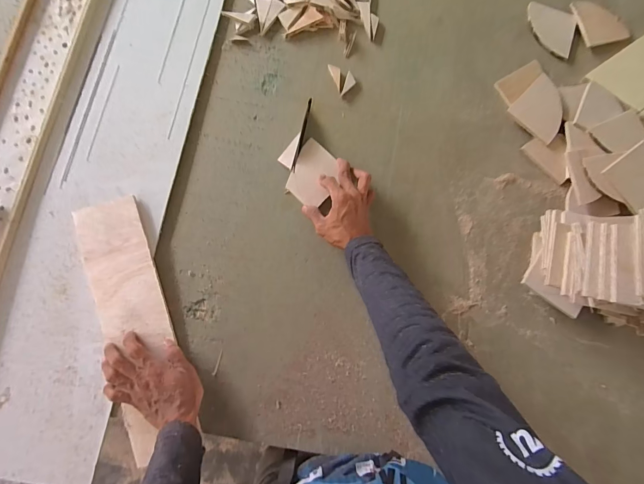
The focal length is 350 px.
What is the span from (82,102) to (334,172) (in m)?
0.46

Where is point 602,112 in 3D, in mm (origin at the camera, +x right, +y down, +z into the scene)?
(517, -238, 627)

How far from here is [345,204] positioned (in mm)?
543

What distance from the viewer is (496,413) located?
0.970 ft

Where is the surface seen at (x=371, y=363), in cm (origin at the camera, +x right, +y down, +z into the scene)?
(8.4, 20.4, 58.5)

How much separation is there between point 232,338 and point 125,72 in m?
0.51

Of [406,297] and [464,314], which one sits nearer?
[406,297]

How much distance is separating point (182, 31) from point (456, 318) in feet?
2.35

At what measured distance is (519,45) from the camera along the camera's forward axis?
2.236 feet

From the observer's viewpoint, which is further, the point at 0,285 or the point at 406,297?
the point at 0,285

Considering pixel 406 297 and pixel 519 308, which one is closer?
pixel 406 297

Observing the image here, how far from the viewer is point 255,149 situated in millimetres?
632

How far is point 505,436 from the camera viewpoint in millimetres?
283

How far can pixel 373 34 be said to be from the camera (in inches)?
26.27

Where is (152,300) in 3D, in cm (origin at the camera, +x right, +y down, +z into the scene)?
(-27.4, 9.4, 57.0)

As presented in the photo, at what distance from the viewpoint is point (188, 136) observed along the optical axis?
0.62m

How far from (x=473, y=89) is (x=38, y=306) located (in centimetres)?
85.3

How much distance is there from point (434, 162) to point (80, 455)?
2.480ft

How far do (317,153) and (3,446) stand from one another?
66.8 centimetres

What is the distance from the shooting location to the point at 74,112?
605 millimetres

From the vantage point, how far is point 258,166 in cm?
62.6
